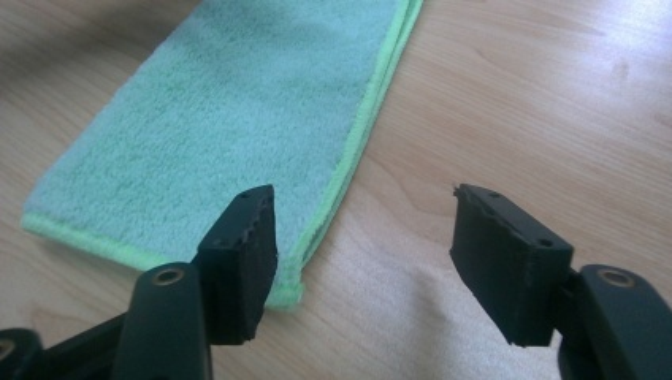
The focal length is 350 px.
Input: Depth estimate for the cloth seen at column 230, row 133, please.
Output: Around 17.8 cm
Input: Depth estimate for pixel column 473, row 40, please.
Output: Around 20.4 cm
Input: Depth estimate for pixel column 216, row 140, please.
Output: Around 17.7 cm
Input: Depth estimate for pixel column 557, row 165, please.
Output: Around 15.7 cm
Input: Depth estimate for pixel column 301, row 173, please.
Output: Around 16.3 cm
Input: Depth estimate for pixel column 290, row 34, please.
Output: Around 21.0 cm
